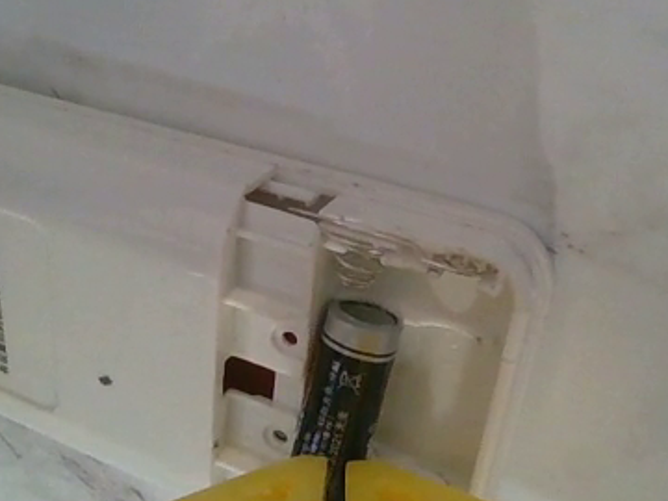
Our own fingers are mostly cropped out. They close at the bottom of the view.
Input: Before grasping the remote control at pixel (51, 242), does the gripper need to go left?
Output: yes
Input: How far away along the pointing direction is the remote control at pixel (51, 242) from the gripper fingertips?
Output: The remote control at pixel (51, 242) is 16 mm ahead.
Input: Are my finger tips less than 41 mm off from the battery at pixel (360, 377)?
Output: yes
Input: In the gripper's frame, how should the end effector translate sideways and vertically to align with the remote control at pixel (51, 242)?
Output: Aligning the claw with the remote control at pixel (51, 242) in the gripper's frame takes 38 mm to the left and 27 mm up.
